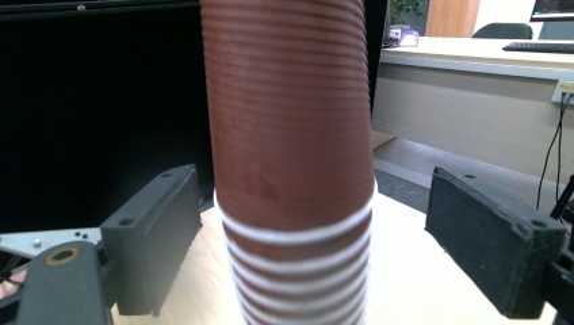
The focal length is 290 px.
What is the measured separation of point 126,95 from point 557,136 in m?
1.769

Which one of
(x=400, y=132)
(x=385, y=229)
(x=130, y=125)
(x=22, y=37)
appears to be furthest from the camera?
(x=400, y=132)

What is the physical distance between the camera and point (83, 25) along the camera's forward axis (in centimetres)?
96.8

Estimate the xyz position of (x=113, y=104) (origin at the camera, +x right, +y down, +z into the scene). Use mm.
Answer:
(-647, -219, 1093)

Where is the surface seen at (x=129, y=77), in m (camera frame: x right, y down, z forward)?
(-0.590, -0.322, 1.101)

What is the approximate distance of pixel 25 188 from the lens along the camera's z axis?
988 mm

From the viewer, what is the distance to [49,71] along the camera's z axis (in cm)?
94.7

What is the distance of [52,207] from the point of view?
1057 millimetres

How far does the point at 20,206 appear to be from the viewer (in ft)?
3.258

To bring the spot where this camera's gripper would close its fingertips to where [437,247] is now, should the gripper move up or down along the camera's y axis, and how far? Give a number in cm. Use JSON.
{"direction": "down", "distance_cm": 13.0}

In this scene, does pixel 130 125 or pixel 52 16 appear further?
pixel 130 125

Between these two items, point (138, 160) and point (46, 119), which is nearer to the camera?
point (46, 119)

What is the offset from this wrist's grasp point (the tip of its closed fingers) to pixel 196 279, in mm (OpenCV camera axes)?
(-149, 175, 348)

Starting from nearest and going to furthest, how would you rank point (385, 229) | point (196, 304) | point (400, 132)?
1. point (196, 304)
2. point (385, 229)
3. point (400, 132)

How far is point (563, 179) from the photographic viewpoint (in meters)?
1.270

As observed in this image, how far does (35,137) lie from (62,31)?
35.8 centimetres

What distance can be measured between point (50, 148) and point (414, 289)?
118.1 cm

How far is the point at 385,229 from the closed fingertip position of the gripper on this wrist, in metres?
0.460

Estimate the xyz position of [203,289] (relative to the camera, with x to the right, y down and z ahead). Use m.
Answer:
(-0.124, 0.191, 0.444)

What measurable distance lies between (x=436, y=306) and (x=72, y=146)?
1.197 m

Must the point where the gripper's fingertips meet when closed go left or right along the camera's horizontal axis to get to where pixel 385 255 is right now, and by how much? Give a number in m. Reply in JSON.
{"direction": "right", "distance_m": 0.152}

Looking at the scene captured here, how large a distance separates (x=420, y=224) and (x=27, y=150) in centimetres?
119.3

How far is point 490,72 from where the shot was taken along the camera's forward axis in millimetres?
1340

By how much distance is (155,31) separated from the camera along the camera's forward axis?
3.639ft

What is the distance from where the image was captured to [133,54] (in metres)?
1.088

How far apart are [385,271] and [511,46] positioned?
1.600 meters

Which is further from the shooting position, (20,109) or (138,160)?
(138,160)
